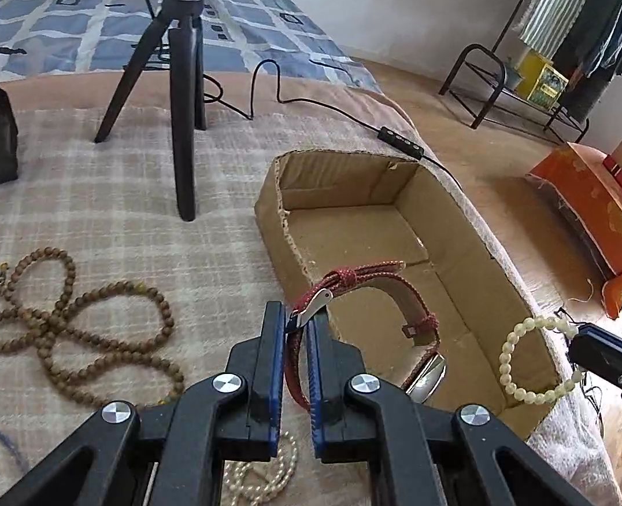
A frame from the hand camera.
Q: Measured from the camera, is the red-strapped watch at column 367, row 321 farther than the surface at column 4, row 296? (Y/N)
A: Y.
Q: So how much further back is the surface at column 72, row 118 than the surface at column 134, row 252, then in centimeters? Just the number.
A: 5.4
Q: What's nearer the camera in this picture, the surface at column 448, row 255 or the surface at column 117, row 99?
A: surface at column 117, row 99
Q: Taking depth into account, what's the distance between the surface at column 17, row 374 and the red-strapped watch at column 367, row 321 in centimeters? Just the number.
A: 25.5
